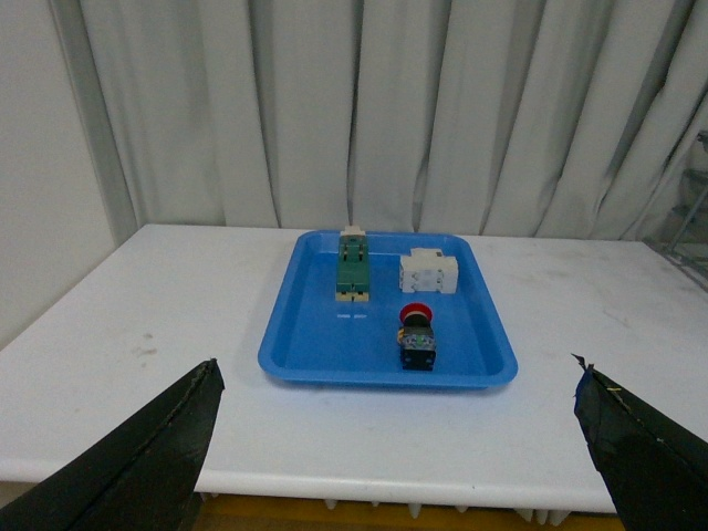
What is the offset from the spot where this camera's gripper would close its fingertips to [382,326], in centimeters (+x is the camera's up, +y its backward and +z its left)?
(-4.5, -43.3, -2.5)

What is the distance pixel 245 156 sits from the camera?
676mm

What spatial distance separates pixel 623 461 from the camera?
0.084 meters

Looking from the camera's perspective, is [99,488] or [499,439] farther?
[499,439]

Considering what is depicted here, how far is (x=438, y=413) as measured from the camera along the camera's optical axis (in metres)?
0.423

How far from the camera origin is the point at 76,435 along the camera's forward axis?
0.396 m

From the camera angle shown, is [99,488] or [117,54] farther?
[117,54]

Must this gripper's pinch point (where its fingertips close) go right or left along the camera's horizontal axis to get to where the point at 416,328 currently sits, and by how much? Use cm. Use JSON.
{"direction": "right", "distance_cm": 5.9}

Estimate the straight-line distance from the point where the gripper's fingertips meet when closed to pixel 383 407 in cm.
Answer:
34.4

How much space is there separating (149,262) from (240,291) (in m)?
0.173

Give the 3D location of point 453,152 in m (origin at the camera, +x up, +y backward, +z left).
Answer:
(0.178, -0.656, -0.148)

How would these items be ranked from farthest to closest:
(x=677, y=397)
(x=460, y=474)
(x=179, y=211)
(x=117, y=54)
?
1. (x=179, y=211)
2. (x=117, y=54)
3. (x=677, y=397)
4. (x=460, y=474)

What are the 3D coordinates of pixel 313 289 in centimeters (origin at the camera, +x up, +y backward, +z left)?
(-2.3, -60.1, 5.4)

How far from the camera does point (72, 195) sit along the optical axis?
0.603m

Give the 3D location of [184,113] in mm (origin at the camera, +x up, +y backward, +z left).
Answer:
(235, -651, 251)

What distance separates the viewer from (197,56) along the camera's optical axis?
60.7 centimetres

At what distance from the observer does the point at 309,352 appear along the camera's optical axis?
19.40 inches

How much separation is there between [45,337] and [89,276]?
0.138 m

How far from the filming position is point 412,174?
2.242 feet

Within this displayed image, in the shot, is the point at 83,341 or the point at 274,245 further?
the point at 274,245

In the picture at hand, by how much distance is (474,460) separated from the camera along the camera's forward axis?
14.89 inches

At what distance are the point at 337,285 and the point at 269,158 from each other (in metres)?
0.259

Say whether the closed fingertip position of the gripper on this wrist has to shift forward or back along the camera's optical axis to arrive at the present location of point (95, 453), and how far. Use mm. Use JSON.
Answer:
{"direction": "back", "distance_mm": 32}

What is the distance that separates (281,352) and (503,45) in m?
0.479

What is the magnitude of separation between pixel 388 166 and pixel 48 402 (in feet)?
1.704

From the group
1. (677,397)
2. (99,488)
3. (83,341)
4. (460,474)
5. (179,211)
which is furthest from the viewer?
(179,211)

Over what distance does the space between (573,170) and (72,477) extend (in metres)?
0.720
